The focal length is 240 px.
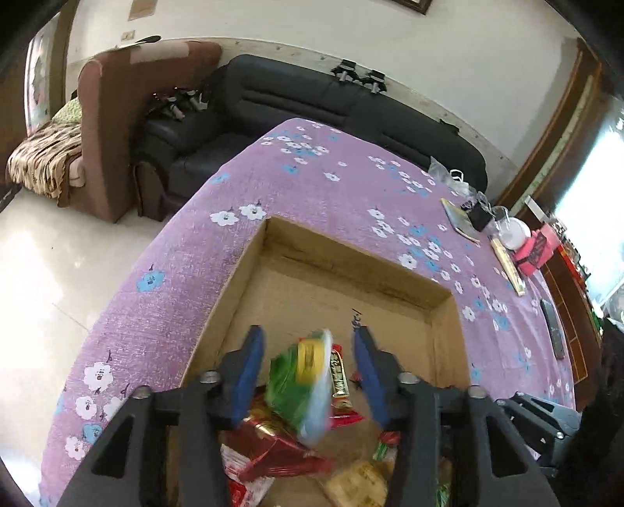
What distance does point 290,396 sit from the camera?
99 millimetres

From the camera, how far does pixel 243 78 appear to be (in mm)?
1014

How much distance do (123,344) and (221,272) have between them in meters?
0.097

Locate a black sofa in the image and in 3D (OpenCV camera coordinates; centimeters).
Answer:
(351, 105), at (23.8, -89.8, 108.5)

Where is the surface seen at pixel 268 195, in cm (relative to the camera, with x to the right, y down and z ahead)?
(-4.7, -8.6, 26.8)

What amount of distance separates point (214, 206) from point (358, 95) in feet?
4.179

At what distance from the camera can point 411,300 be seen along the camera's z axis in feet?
0.758

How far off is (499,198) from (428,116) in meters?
0.806

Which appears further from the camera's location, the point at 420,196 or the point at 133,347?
the point at 420,196

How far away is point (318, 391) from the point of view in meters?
0.092

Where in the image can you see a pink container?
[534, 250]

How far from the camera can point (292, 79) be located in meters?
1.020

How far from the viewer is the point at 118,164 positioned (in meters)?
0.788

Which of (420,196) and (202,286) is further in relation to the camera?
(420,196)

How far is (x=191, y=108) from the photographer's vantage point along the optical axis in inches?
35.54

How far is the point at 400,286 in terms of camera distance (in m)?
0.222

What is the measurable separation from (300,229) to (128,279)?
0.153 metres

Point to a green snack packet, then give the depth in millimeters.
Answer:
[302,386], 95 millimeters

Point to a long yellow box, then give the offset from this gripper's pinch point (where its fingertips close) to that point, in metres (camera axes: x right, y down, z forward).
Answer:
(507,265), offset (0.436, -0.042, 0.260)

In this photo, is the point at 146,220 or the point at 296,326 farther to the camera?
the point at 146,220

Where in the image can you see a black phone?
(554,328)

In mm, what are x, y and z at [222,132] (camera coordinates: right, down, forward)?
(-474, -756, 1116)

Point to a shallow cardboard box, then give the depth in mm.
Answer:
[351, 269], 220 mm
